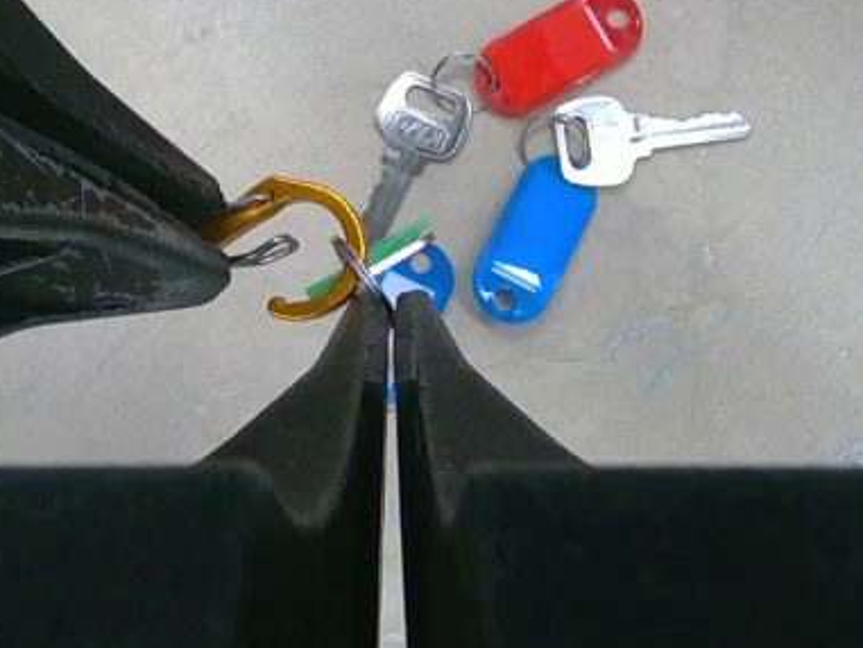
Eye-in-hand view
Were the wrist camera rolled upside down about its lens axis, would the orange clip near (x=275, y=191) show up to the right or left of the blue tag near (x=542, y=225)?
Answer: right
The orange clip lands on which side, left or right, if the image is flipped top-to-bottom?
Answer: left
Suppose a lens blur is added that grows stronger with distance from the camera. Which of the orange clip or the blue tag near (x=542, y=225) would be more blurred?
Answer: the blue tag
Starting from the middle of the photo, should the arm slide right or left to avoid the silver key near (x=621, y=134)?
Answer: left
